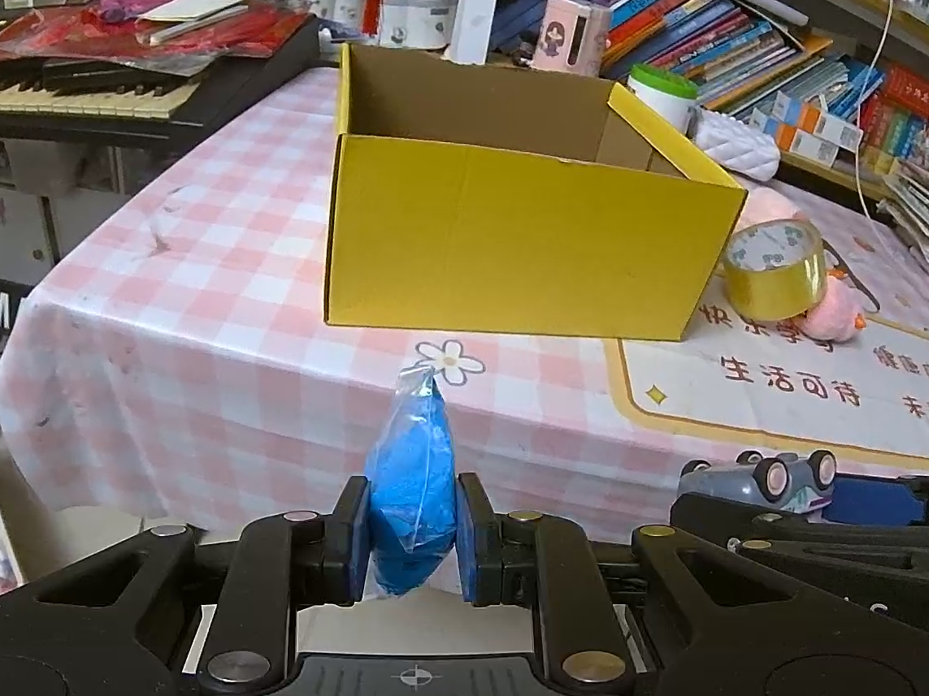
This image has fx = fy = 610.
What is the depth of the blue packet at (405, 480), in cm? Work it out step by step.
Actual size ≈ 2.2 cm
Edge pixels: (368, 483), (456, 478)
Size in the image = sqrt((456 - 368)^2 + (483 - 478)^2) = 88 px
Depth = focal length * actual size / size in the image = 610 * 2.2 / 88 = 15.2 cm
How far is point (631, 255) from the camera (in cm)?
35.0
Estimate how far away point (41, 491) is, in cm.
44.4
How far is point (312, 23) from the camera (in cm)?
78.0
